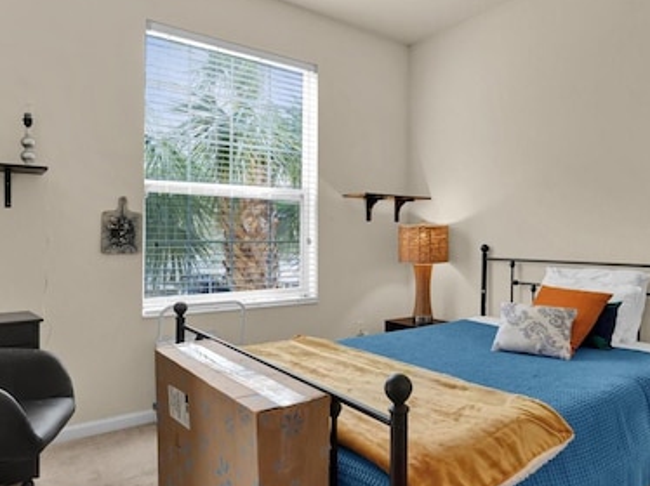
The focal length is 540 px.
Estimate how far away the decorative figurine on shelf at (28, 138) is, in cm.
282.0
